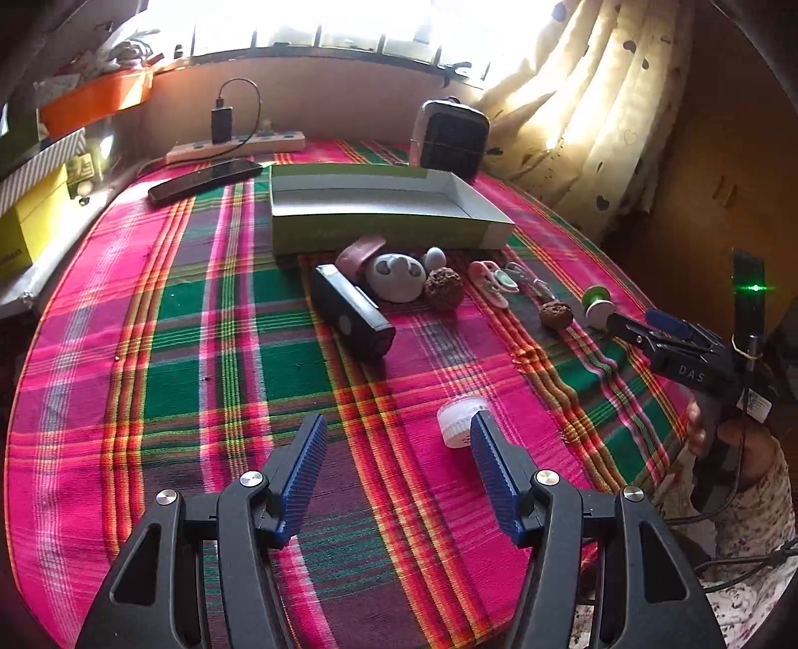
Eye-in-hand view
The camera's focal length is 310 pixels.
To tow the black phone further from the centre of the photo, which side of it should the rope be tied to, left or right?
left
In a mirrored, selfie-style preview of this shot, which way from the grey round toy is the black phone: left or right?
right
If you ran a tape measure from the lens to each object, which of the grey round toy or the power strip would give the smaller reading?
the grey round toy
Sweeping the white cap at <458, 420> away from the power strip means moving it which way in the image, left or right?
right
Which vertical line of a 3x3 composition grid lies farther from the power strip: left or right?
right
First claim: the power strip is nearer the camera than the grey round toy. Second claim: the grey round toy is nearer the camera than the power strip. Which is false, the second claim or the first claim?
the first claim
